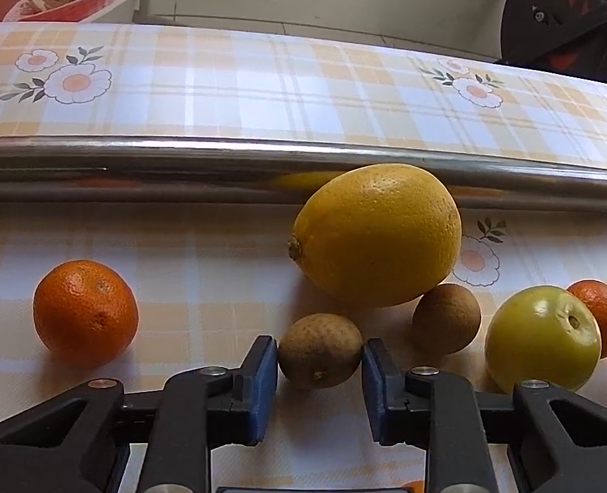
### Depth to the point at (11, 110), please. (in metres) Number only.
0.228

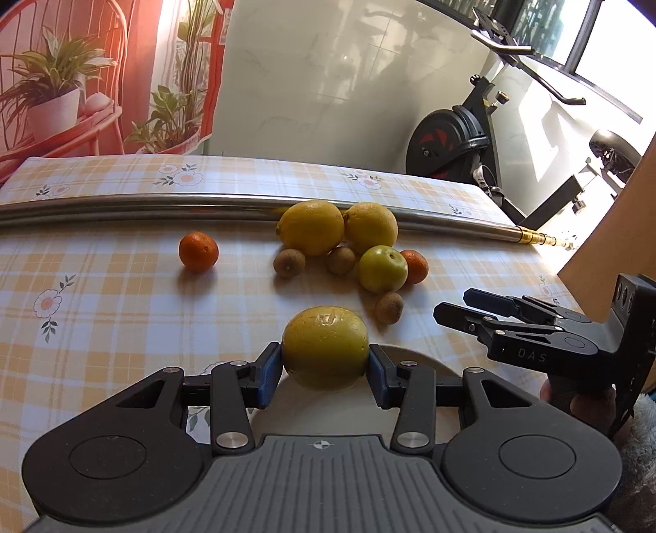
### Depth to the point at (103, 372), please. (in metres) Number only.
0.172

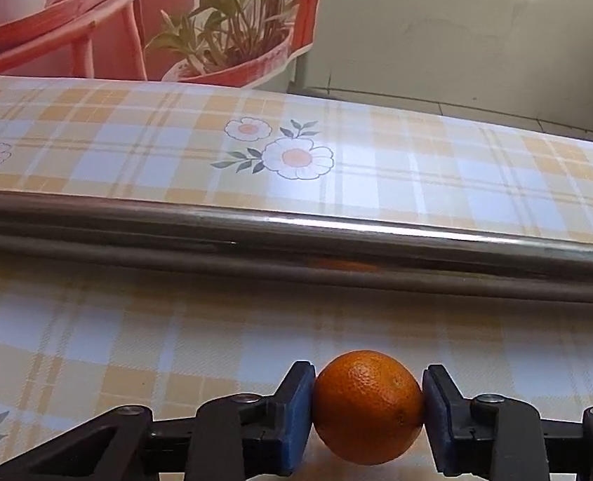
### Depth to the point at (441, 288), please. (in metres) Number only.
0.208

